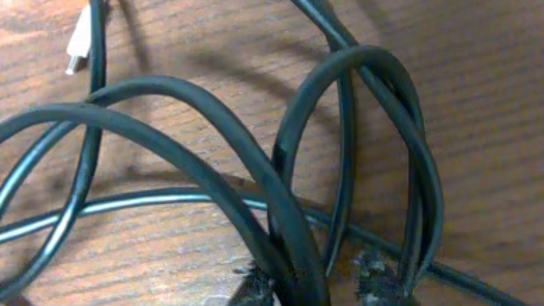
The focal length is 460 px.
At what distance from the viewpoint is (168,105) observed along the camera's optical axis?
0.15m

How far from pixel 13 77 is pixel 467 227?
16.3 centimetres

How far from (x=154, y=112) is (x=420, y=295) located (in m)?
0.10

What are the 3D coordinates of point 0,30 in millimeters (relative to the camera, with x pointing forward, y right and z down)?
(177, -102, -46)

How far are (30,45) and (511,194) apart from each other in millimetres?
170

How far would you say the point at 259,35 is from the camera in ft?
0.48

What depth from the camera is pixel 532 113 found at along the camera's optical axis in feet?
0.40

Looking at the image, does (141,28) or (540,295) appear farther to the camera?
(141,28)

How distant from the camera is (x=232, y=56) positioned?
0.15 metres

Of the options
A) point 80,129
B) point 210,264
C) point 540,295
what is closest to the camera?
point 540,295

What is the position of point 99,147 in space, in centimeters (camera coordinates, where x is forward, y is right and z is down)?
(14.5, -5.3, -0.2)

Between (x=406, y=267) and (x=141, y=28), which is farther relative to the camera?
(x=141, y=28)

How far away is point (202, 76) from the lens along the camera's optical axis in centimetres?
15.0

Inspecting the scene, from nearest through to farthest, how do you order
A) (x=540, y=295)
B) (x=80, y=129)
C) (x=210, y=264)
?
(x=540, y=295), (x=210, y=264), (x=80, y=129)

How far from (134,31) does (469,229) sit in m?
0.13

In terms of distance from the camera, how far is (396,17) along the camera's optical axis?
136 millimetres

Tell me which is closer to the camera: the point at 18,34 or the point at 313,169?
the point at 313,169

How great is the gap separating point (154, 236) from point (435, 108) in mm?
94

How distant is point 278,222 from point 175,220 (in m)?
0.06

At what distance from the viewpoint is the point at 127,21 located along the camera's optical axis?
0.531 feet

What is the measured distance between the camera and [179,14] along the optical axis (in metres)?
0.16

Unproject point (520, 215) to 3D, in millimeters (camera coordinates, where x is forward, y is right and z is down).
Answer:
(117, 67, 17)

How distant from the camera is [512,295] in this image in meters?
0.12
